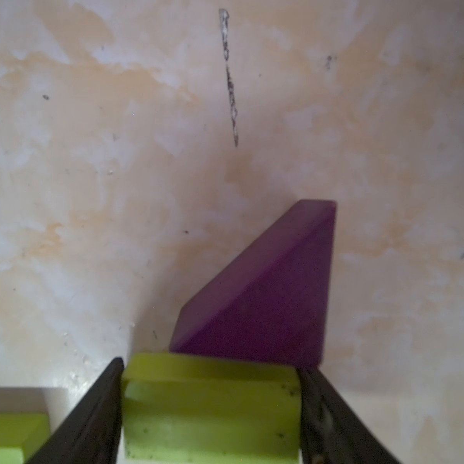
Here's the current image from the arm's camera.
Q1. Cropping away the lower part of the picture bit by bit, which of the purple wedge or the lime brick at (210, 413) is the last to remain?
A1. the purple wedge

Q2. Taking image rows numbered from the bottom, is the row of the purple wedge minus the row of the lime brick at (210, 413) negative or positive?
A2. positive

